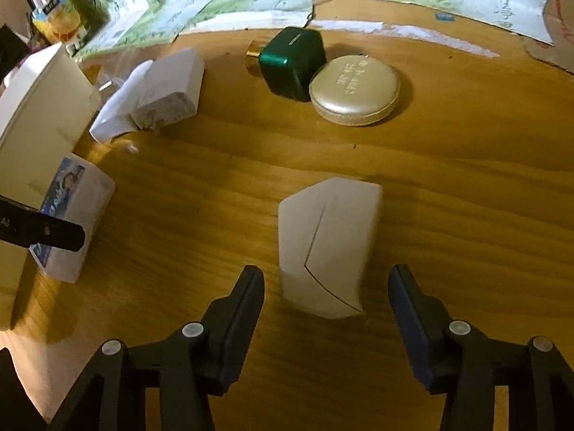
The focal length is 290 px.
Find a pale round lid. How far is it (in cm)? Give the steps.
Location: (355, 90)
Edges: (309, 90), (399, 90)
Size in the image = 399 - 309 = 90 px
True size: about 5.1 cm
Distance = focal length * true size / size in the image = 290 * 5.1 / 90 = 16.4 cm
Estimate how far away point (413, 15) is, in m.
0.21
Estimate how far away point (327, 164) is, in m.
0.16
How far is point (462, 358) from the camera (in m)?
0.06
